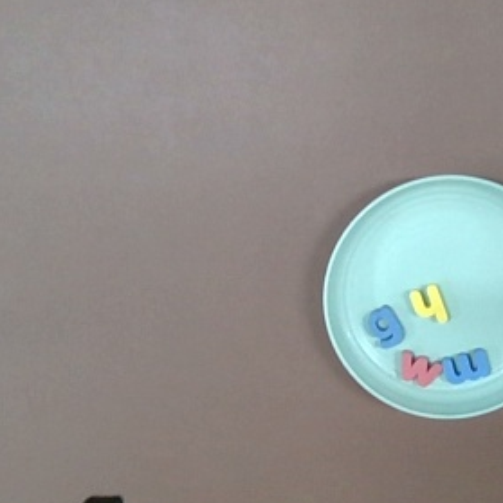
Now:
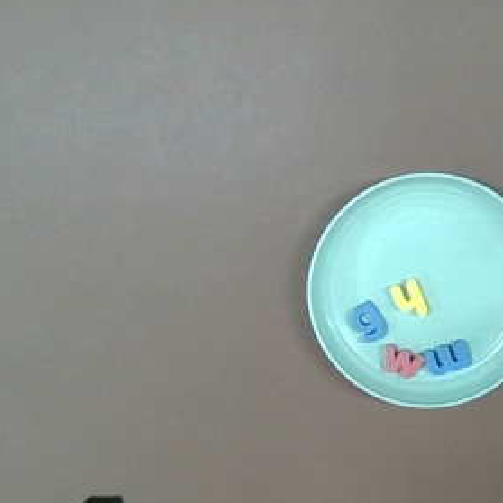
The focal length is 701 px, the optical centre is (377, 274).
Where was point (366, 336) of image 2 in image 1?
[383, 341]
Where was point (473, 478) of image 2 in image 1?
[485, 488]
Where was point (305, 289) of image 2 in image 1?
[321, 291]
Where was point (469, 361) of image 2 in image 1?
[488, 371]
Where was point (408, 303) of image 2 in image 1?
[427, 309]
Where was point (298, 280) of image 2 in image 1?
[313, 281]
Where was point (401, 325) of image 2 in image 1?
[419, 331]
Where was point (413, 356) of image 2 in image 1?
[431, 363]
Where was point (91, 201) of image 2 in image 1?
[97, 190]
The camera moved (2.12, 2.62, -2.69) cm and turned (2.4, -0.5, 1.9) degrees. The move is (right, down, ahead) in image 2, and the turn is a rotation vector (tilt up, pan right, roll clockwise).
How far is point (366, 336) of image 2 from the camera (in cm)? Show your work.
Same point in image 1: (383, 341)
Lens distortion: small
Without the rotation = (383, 341) rotated by (-2.4, 0.5, -1.9) degrees = (392, 370)
Disparity in y = 370 − 336 = 34 px
Pixels from centre = 370 − 274 = 96 px
Depth = (focal length × move down − pixels from centre × move ahead) / disparity = (701 × 2.62 − 96 × (-2.69)) / 34 = (1836.62 − (-258.24)) / 34 = 2094.86 / 34 = 61.6 cm
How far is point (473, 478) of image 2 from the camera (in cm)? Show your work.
Same point in image 1: (485, 488)
Lens distortion: small
Without the rotation = (485, 488) rotated by (-2.4, 0.5, -1.9) degrees = (500, 517)
Disparity in y = 517 − 478 = 39 px
Pixels from centre = 517 − 274 = 243 px
Depth = (focal length × move down − pixels from centre × move ahead) / disparity = (701 × 2.62 − 243 × (-2.69)) / 39 = (1836.62 − (-653.67)) / 39 = 2490.29 / 39 = 63.9 cm
